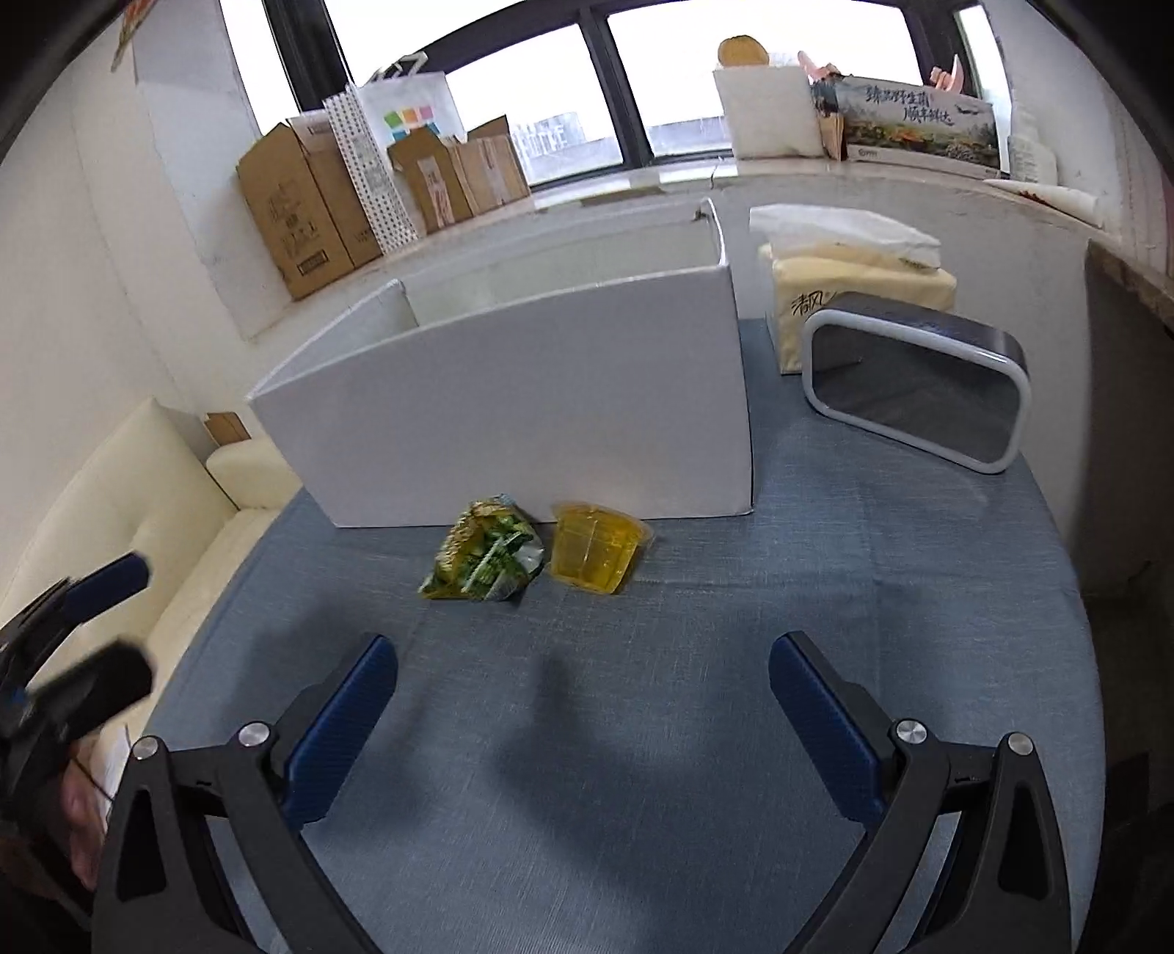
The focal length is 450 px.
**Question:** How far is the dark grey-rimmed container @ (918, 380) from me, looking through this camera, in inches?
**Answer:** 7.0 inches.

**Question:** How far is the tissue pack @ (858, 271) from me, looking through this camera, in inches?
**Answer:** 8.3 inches.

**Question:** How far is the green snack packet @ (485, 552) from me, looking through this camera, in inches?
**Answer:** 8.0 inches.

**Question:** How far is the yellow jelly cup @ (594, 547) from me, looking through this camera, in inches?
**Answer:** 7.3 inches.

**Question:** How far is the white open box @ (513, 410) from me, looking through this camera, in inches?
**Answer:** 7.5 inches.

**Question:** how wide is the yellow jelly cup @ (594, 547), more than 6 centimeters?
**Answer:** Nope.

